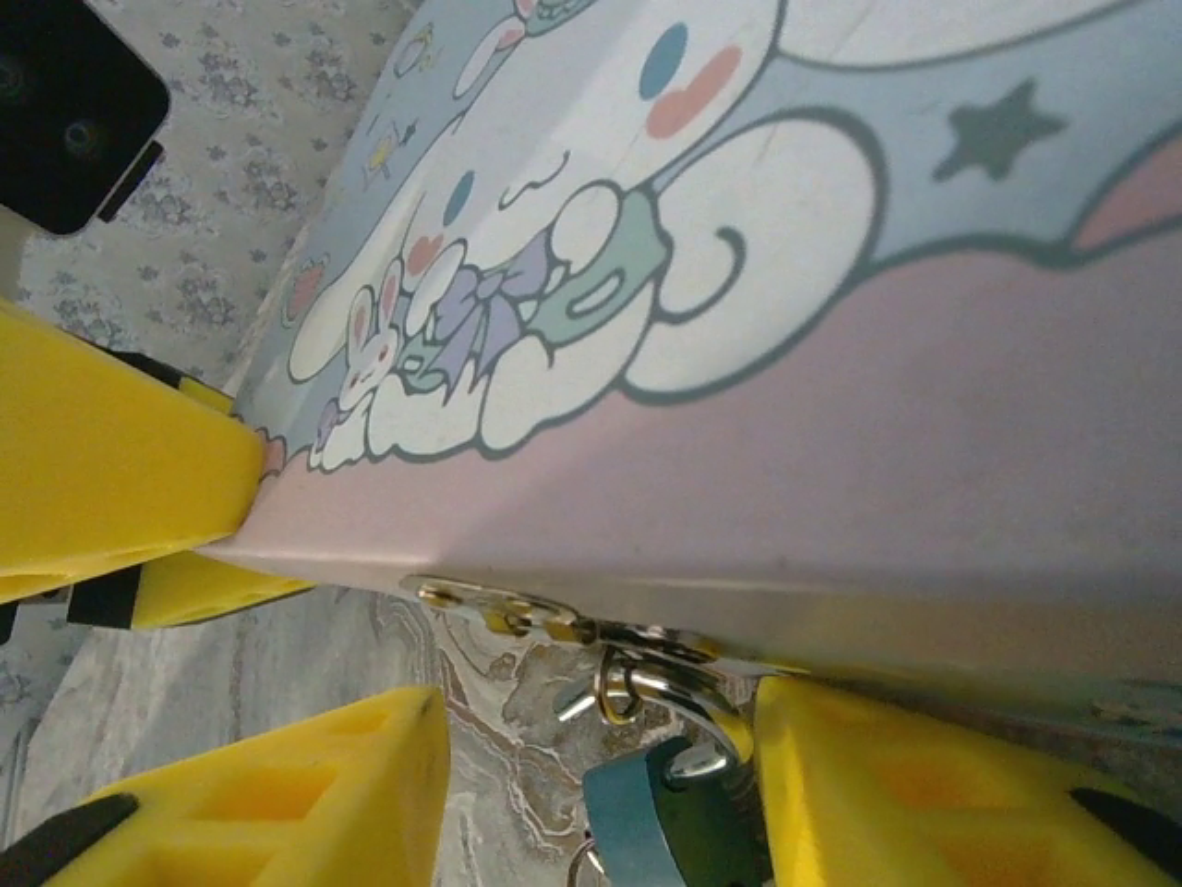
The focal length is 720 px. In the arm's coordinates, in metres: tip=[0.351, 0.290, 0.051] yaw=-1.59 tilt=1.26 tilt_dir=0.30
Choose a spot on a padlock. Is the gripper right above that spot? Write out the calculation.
Padlock: at (652, 825)
Where the gripper would land: (672, 740)
Offset right in the image: about -0.004 m
Offset up in the image: about -0.011 m
Image right, in the arm's axes = (cos(yaw), sin(yaw)) = (cos(-1.59), sin(-1.59)) = (-0.019, -1.000)
Image up, in the arm's axes = (-sin(yaw), cos(yaw)) = (1.000, -0.019)
Move = offset right * image right + offset up * image up = -0.004 * (-0.019, -1.000) + (-0.011) * (1.000, -0.019) = (-0.011, 0.004) m
Target = tip + move = (0.351, 0.290) + (-0.011, 0.004) = (0.340, 0.294) m
Length of the move = sqrt((-0.011)^2 + 0.004^2) = 0.012 m
Lined up (within 0.02 m)? 0.012 < 0.02, so yes
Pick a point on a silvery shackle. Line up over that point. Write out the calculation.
Silvery shackle: at (687, 708)
Where the gripper would land: (672, 740)
Offset right in the image: about 0.018 m
Offset up in the image: about -0.005 m (measured parallel to the ground, though from here the point appears above the landing spot)
Image right, in the arm's axes = (cos(yaw), sin(yaw)) = (cos(-1.59), sin(-1.59)) = (-0.019, -1.000)
Image up, in the arm's axes = (-sin(yaw), cos(yaw)) = (1.000, -0.019)
Move = offset right * image right + offset up * image up = 0.018 * (-0.019, -1.000) + (-0.005) * (1.000, -0.019) = (-0.005, -0.018) m
Target = tip + move = (0.351, 0.290) + (-0.005, -0.018) = (0.346, 0.272) m
Length of the move = sqrt((-0.005)^2 + (-0.018)^2) = 0.019 m
Lined up to begin with (within 0.02 m)? 0.019 < 0.02, so yes
